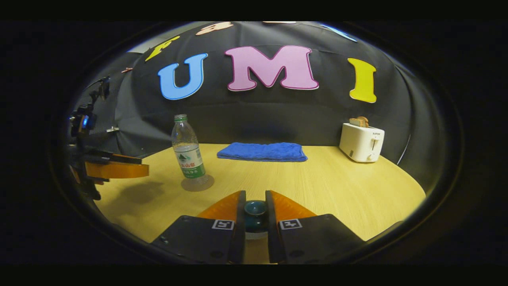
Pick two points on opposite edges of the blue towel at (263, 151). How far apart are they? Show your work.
Physical span ≈ 35.7 cm
Opposite edges: (219, 151), (303, 152)
Span in the image = √((303 − 219)² + (152 − 151)²) = 84 px
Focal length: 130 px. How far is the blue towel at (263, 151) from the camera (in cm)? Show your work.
Depth = focal length × physical span ÷ span in the image = 130 × 35.7 ÷ 84 = 55.2 cm
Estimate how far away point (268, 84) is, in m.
0.483
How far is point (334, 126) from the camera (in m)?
0.523
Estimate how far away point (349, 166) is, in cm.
37.7
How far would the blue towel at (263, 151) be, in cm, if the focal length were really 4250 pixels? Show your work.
Depth = focal length × physical span ÷ span in the image = 4250 × 35.7 ÷ 84 = 1806.2 cm
